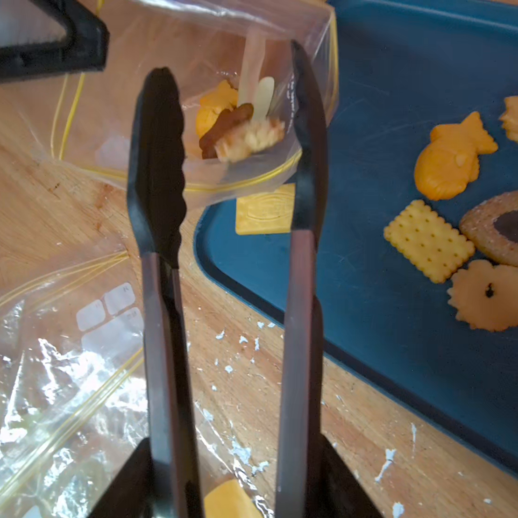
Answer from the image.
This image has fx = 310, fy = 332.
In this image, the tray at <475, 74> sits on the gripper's right.
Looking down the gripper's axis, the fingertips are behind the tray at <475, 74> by 0.205 metres.
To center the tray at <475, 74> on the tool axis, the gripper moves 0.175 metres to the right and 0.107 metres up.
